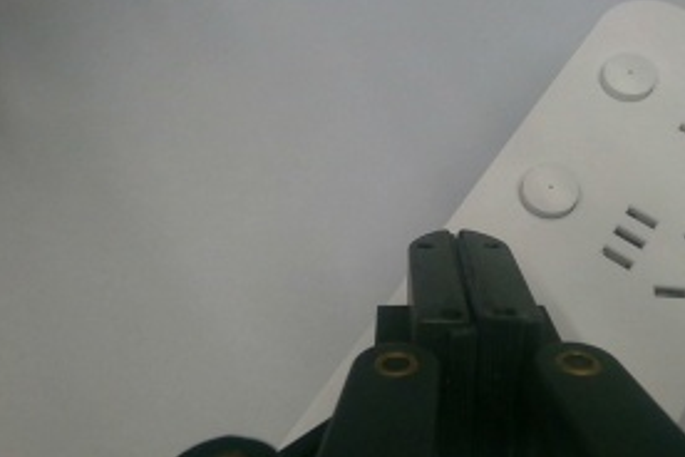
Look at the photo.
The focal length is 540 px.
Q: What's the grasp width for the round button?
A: ~0.6 in
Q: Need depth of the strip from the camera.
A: ~5.4 in
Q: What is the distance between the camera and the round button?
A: ~5.3 in
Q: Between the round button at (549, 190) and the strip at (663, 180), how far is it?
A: ~1.2 in
